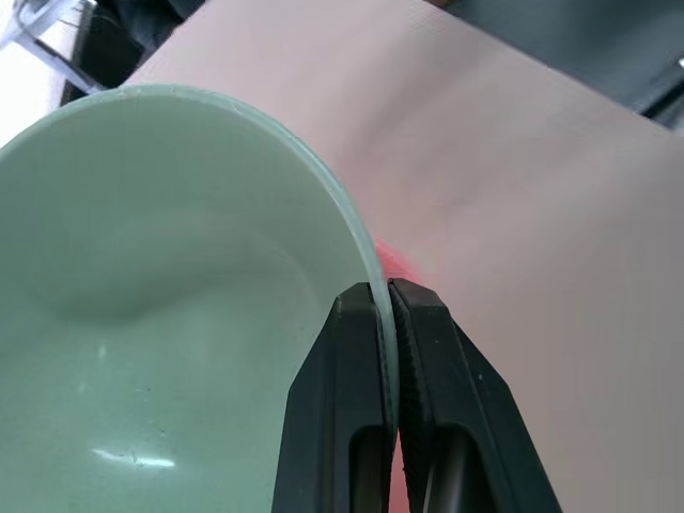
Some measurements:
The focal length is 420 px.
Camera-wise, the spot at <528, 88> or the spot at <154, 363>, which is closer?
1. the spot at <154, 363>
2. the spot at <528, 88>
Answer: 1.
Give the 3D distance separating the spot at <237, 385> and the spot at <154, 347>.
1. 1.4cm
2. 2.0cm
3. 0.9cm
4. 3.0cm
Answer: 4.
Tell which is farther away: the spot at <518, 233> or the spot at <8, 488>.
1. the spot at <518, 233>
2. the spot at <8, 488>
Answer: 1.
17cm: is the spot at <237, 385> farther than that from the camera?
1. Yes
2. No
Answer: 2.
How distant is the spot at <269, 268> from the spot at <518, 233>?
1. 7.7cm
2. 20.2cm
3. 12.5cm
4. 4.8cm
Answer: 3.
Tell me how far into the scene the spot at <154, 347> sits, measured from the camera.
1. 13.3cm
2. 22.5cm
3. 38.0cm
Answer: 1.
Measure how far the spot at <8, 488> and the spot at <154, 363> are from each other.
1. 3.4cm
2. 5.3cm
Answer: 2.
